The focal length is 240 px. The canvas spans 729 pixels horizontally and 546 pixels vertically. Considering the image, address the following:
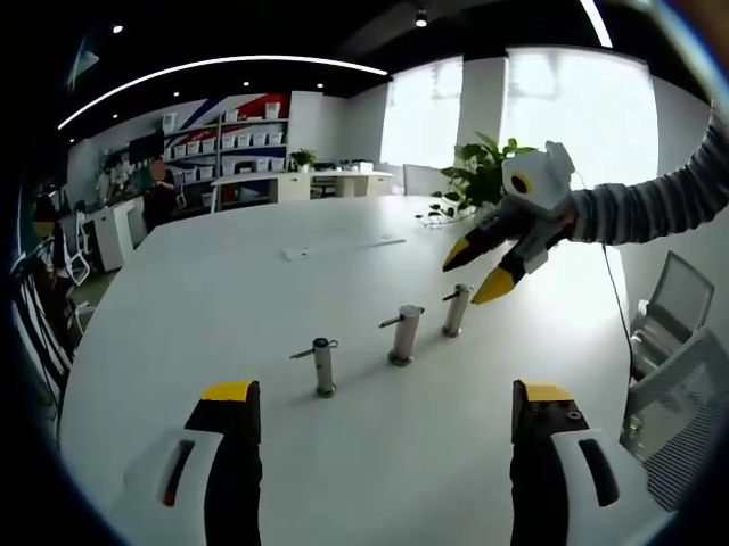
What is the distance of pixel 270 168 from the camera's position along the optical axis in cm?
427.0

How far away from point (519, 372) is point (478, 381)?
0.195 ft

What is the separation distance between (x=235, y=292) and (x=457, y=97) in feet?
11.620

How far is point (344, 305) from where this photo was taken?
0.332m

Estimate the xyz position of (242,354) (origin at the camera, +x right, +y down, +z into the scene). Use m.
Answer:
(-0.153, 0.084, 0.226)

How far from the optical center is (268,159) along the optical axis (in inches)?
164.75

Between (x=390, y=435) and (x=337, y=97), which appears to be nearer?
(x=390, y=435)

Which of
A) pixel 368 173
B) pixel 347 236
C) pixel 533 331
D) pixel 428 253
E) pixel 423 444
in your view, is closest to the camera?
pixel 423 444

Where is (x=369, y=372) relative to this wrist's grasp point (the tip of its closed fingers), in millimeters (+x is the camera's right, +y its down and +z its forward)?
(-14, 37, 116)

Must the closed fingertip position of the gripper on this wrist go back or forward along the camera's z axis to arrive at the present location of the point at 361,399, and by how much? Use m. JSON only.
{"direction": "forward", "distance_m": 0.084}

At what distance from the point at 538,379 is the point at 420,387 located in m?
0.147

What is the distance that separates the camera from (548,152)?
0.179 metres

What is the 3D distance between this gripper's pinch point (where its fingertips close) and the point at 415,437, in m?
0.095

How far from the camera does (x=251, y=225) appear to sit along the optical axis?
637mm

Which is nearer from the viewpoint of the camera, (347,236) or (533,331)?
(533,331)

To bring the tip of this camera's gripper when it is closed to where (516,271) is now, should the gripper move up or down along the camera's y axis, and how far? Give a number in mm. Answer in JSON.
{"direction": "up", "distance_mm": 66}

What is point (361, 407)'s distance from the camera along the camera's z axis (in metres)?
0.193

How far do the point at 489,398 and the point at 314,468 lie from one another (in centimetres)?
17.5

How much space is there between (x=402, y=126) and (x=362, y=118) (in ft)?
4.517

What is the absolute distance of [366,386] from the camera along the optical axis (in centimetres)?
21.6

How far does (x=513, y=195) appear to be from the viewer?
245 mm

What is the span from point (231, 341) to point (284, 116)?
5594 mm

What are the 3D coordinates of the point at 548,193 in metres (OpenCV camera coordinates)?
(0.170, -0.086, 0.191)

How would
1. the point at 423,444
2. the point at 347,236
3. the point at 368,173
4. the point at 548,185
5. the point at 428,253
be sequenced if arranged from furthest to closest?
the point at 368,173 > the point at 347,236 > the point at 428,253 > the point at 548,185 > the point at 423,444

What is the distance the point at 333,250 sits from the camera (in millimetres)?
505

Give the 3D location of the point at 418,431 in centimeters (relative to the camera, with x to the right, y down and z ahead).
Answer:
(3.2, 13.0, 17.3)

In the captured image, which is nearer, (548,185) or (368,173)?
(548,185)
